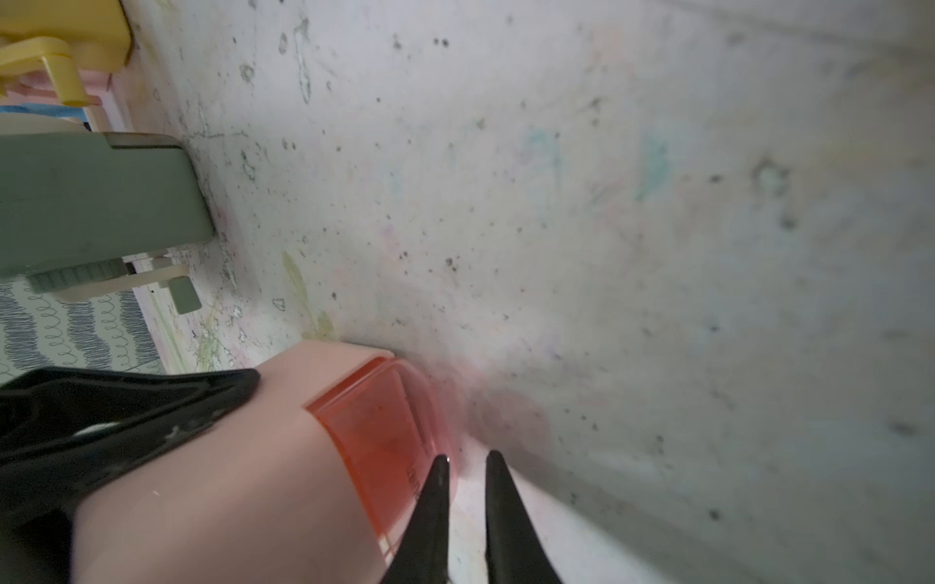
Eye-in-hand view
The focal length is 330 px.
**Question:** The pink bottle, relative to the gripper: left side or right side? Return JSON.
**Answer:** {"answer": "left"}

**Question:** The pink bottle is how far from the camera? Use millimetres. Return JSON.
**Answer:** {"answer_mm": 78}

